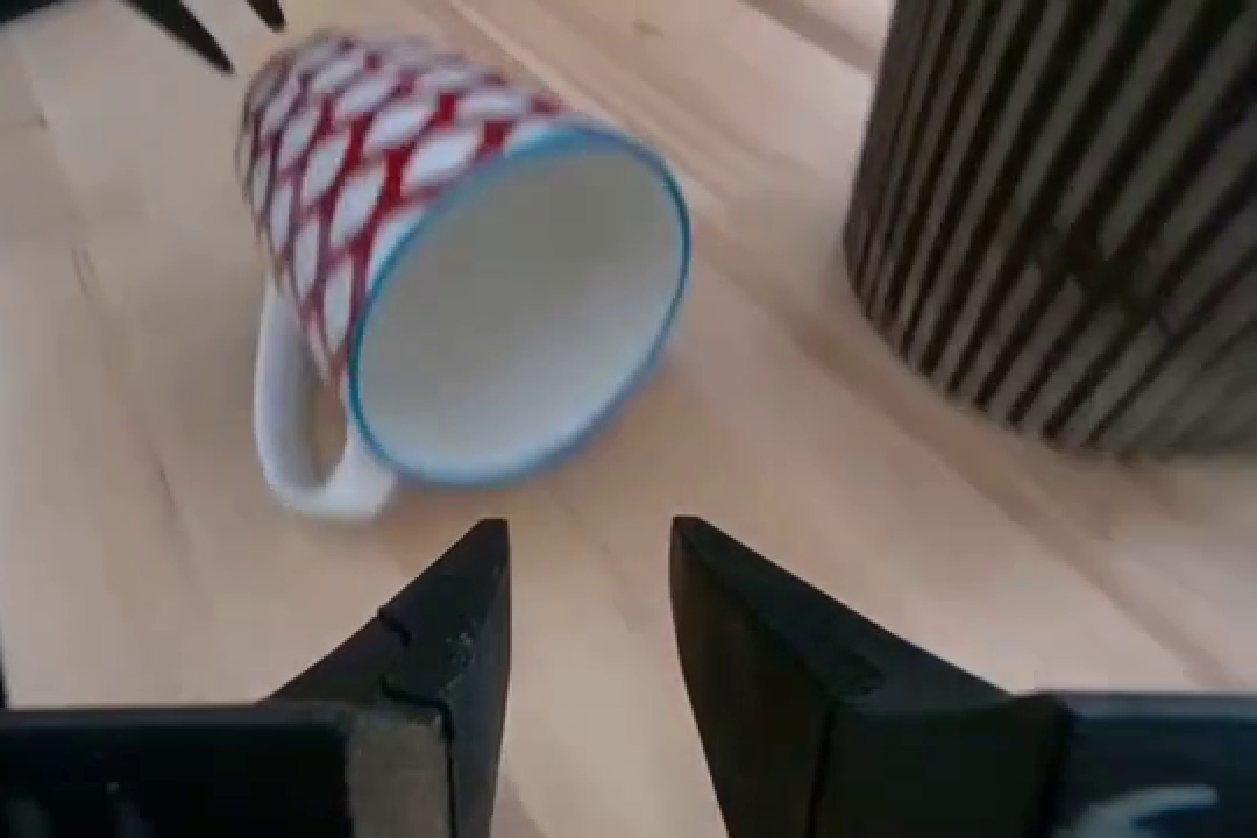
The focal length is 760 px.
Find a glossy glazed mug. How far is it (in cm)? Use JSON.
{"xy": [473, 222], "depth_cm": 14.2}
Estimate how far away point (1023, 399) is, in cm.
17.6
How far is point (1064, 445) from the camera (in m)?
0.179
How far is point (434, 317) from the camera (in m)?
0.151
